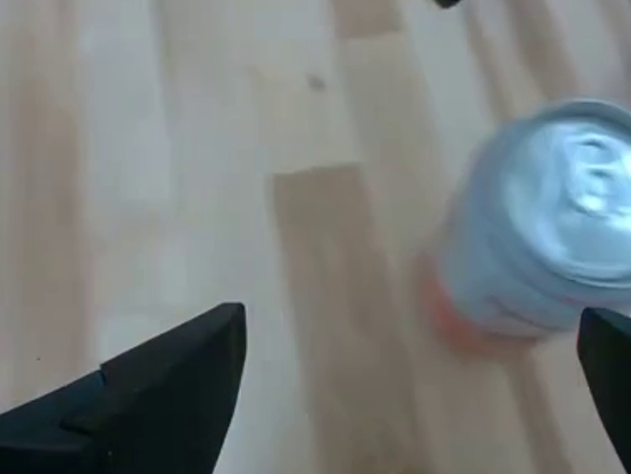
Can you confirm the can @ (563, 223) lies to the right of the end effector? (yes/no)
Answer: Yes
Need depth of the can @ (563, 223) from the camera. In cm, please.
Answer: Roughly 14.3 cm from the viewpoint.
